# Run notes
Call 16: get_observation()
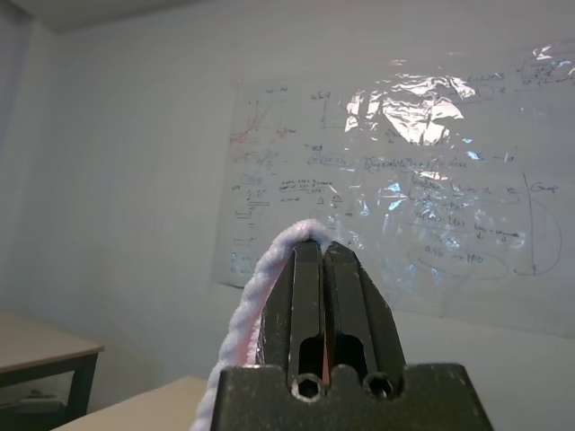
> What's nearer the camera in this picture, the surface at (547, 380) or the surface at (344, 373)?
surface at (344, 373)
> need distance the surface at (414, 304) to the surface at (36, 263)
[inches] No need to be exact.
73
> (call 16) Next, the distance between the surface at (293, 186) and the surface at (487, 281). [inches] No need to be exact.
27
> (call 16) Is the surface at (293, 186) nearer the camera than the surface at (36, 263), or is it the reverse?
surface at (293, 186)
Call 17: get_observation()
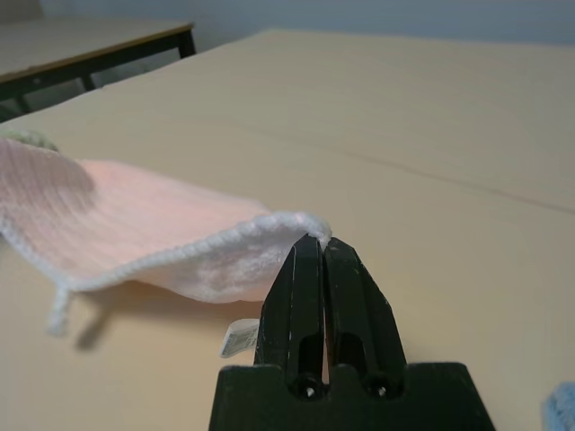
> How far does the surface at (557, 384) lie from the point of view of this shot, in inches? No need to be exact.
8
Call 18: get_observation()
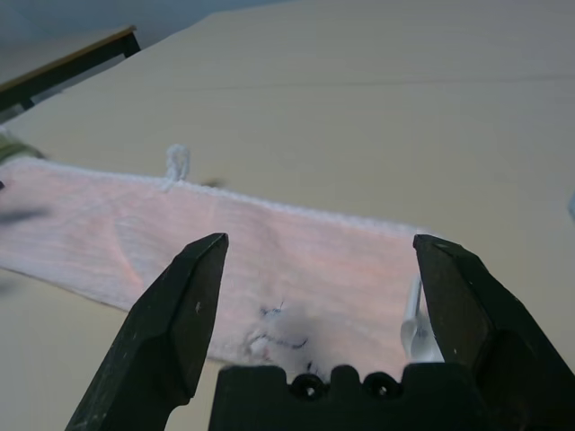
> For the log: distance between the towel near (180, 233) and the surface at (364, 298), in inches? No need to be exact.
6
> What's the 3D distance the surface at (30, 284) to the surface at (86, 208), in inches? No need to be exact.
3
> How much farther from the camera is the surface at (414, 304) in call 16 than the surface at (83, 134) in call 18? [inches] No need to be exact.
23
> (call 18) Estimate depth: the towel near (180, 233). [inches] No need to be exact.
10
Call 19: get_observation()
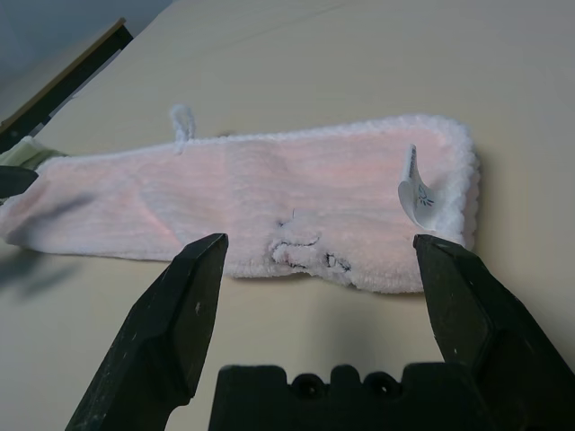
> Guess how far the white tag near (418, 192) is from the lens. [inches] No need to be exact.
6
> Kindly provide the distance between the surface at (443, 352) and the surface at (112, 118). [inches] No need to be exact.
23
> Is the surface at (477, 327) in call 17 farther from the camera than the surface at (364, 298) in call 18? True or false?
true
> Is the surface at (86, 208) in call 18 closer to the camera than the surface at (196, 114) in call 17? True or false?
true
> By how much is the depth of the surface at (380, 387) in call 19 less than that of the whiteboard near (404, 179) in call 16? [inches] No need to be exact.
42
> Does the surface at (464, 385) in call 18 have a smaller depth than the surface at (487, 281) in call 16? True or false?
true
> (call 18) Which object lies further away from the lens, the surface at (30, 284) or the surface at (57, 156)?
surface at (57, 156)
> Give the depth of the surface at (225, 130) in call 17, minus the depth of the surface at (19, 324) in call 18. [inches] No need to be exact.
12
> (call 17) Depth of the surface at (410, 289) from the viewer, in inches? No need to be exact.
11
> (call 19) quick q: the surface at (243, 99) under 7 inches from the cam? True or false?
false
